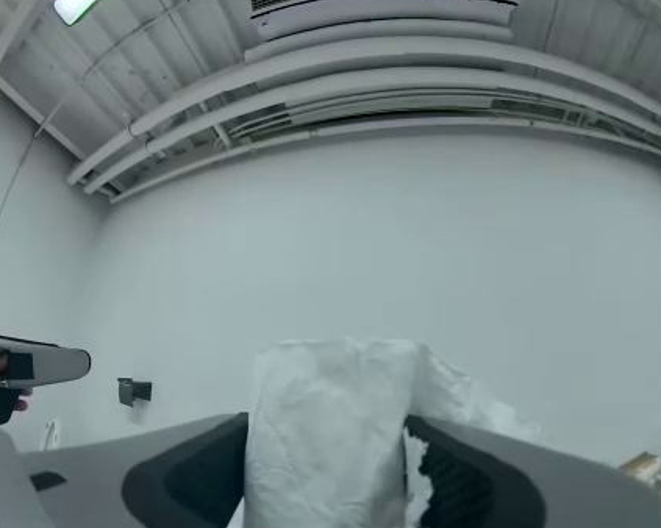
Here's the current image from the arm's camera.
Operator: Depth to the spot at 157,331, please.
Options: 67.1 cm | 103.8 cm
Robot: 103.8 cm
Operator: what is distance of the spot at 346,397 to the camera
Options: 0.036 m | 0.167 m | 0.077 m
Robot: 0.077 m
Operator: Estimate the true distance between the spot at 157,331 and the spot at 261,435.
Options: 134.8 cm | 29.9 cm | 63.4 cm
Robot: 134.8 cm
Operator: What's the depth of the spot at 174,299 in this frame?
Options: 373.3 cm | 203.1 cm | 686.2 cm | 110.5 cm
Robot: 110.5 cm
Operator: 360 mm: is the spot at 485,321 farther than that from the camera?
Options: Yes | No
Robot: Yes
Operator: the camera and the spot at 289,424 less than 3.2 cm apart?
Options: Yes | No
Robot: No
